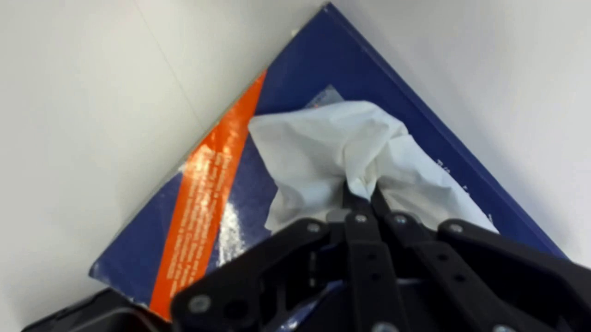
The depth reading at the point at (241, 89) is 192 mm.
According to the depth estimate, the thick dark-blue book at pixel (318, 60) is 148 mm from the camera.
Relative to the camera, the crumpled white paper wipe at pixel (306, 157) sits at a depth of 154 mm.
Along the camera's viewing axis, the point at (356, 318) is 72 mm out.
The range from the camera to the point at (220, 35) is 180 mm.
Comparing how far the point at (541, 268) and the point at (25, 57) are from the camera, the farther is the point at (25, 57).
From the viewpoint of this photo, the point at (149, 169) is 208 mm away.
